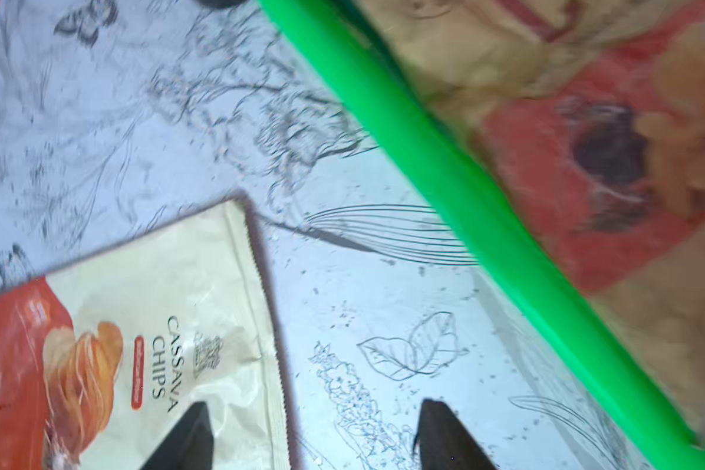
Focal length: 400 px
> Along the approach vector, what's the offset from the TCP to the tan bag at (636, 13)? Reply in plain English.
The approach-axis offset between the TCP and the tan bag at (636, 13) is 13.6 cm.
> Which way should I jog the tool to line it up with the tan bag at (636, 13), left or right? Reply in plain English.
With respect to the fingers, the tan bag at (636, 13) is located on the right.
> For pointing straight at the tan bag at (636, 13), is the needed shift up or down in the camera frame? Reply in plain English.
In this camera frame, the fingers aim at the tan bag at (636, 13) once they move up.
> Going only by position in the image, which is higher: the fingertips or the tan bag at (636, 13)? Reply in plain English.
In the image, the tan bag at (636, 13) appears higher than the fingertips.
